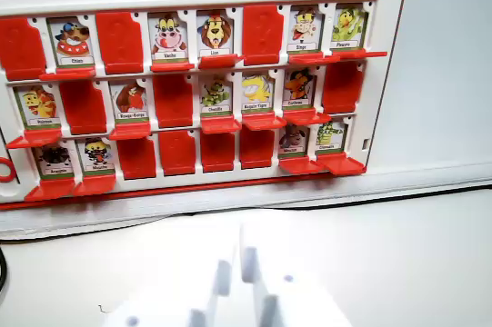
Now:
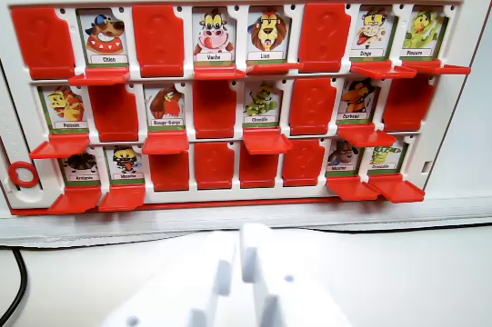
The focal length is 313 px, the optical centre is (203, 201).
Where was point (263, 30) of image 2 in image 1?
[210, 30]
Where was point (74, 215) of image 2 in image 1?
[50, 207]
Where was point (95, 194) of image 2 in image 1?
[68, 185]
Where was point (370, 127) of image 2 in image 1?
[312, 111]
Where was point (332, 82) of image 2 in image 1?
[274, 72]
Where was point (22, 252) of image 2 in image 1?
[1, 245]
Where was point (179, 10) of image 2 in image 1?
[136, 16]
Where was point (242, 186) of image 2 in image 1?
[204, 171]
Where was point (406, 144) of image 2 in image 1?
[346, 125]
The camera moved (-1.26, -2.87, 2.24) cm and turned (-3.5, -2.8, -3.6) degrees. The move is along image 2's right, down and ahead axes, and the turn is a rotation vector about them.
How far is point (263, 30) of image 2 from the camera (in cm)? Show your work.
In image 1: (210, 30)
Lens distortion: small
Without the rotation = (210, 30) rotated by (3.5, 2.8, 3.6) degrees = (238, 5)
Shift in x = 238 - 263 = -25 px
Pixels from centre = 238 - 203 = 35 px
Depth = (focal length * move right - pixels from centre * move ahead) / shift = (313 * (-1.26) - 35 * 2.24) / (-25) = (-394.38 - 78.4) / (-25) = -472.78 / (-25) = 18.9 cm
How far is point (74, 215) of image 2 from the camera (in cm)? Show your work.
In image 1: (50, 207)
Lens distortion: small
Without the rotation = (50, 207) rotated by (3.5, 2.8, 3.6) degrees = (69, 179)
Shift in y = 179 - 215 = -36 px
Pixels from centre = 179 - 201 = -22 px
Depth = (focal length * move down - pixels from centre * move ahead) / shift = (313 * (-2.87) - (-22) * 2.24) / (-36) = (-898.31 - (-49.28)) / (-36) = -849.03 / (-36) = 23.6 cm
